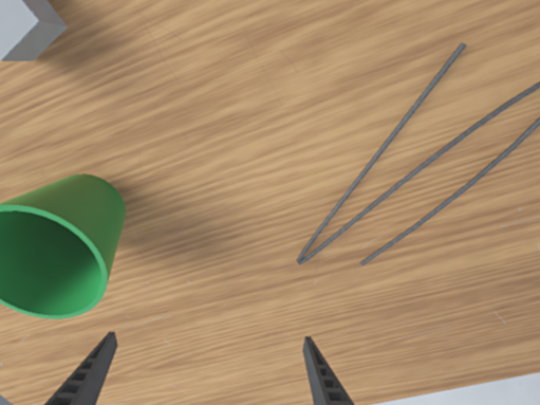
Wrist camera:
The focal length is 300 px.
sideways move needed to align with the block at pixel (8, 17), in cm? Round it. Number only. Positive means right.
-10
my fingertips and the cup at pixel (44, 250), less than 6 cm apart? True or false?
False
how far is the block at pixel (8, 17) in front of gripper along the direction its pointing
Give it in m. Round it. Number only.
0.07
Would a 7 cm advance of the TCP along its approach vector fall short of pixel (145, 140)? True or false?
True
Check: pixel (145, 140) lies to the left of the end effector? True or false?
True
